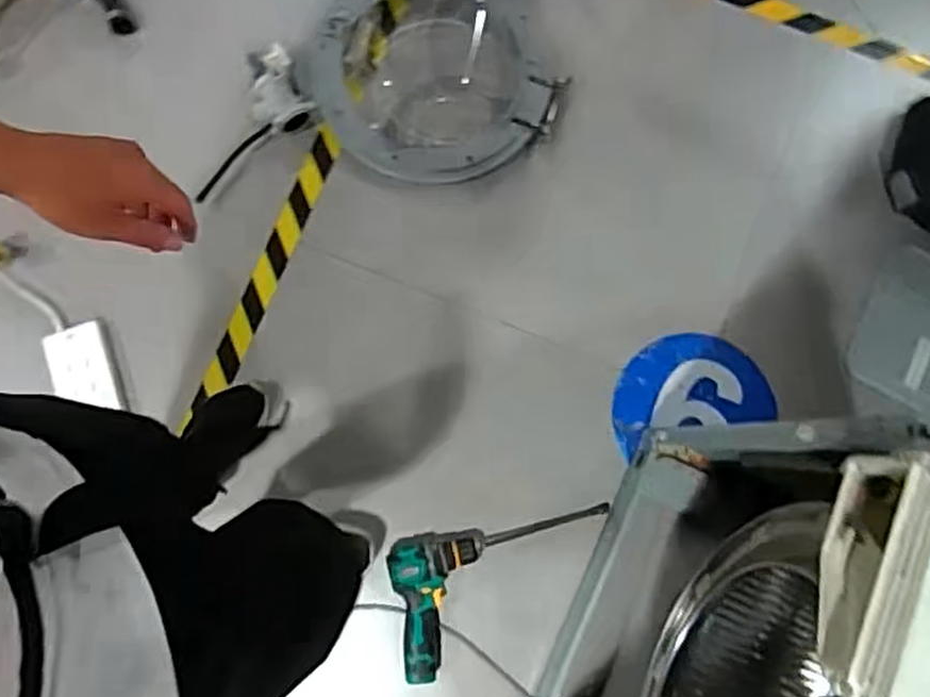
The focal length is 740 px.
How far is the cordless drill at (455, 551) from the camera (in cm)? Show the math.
Opposite edges: (414, 685), (602, 503)
Real span ≈ 42.6 cm
Apparent span = √((602 − 414)² + (685 − 503)²) = 262 px
Depth = focal length × real span ÷ apparent span = 740 × 42.6 ÷ 262 = 120.3 cm
